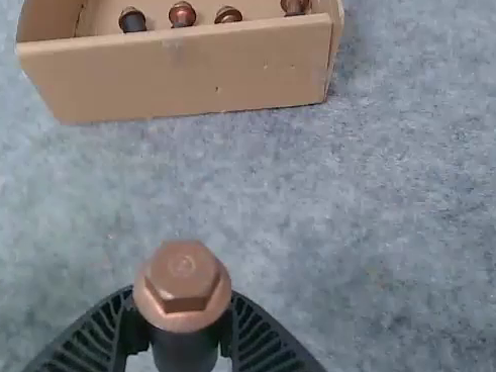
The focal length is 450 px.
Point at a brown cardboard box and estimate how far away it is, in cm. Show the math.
Location: (94, 73)
Opposite edges: (16, 47), (337, 47)
Apparent size = 337 - 16 = 321 px
Real size ≈ 18.7 cm
Distance from the camera = focal length * real size / apparent size = 450 * 18.7 / 321 = 26.2 cm
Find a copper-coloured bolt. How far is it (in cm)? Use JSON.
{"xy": [294, 2], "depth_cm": 32.9}
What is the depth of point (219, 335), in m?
0.119
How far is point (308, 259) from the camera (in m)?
0.255
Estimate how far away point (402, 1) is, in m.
0.337
